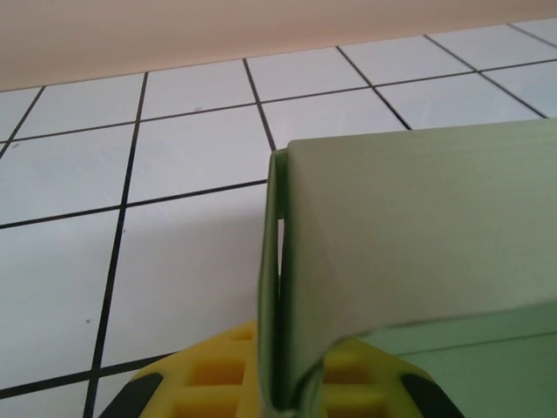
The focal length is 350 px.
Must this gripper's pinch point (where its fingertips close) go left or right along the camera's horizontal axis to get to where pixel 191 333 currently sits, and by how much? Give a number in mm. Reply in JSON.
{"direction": "left", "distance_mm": 38}

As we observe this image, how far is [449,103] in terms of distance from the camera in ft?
0.89

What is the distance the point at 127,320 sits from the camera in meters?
0.15

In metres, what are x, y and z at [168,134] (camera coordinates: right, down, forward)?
(-0.083, -0.058, 0.261)

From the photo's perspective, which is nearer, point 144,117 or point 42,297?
point 42,297

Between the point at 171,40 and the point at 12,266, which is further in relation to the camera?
the point at 171,40

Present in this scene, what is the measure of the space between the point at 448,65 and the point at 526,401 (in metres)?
0.29

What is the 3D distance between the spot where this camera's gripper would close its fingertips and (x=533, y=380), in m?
0.10

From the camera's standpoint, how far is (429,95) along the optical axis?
28.1 centimetres

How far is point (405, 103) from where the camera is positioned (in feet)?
0.90

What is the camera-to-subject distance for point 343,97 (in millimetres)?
286

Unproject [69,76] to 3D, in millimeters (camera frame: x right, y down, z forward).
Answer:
(-213, -138, 350)

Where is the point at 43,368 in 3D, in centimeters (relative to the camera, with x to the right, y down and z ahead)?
(-9.7, 6.5, 14.1)

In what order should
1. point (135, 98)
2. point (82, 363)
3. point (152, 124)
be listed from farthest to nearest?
1. point (135, 98)
2. point (152, 124)
3. point (82, 363)

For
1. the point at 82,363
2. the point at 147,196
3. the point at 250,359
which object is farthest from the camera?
the point at 147,196

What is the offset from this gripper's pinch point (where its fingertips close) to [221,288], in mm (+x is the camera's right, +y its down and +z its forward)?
(-28, 3, 70)

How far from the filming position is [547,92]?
0.27 m

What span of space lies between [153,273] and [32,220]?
94mm

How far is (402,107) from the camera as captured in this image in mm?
270

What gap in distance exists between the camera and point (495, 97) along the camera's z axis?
0.27 meters

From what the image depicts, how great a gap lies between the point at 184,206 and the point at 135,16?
0.25 m

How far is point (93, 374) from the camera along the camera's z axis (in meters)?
0.14

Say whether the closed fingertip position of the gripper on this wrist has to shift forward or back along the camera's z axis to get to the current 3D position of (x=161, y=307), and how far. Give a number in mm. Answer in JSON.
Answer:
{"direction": "forward", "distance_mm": 64}

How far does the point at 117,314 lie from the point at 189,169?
0.11m

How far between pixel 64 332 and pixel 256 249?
0.09 m

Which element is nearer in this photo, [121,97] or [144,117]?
[144,117]

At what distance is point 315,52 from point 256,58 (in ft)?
0.20
